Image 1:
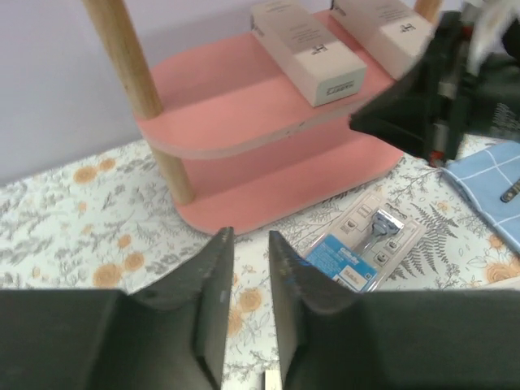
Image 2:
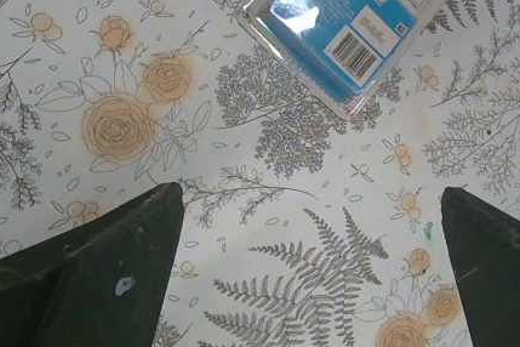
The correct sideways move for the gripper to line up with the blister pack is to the right.
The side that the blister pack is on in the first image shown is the right.
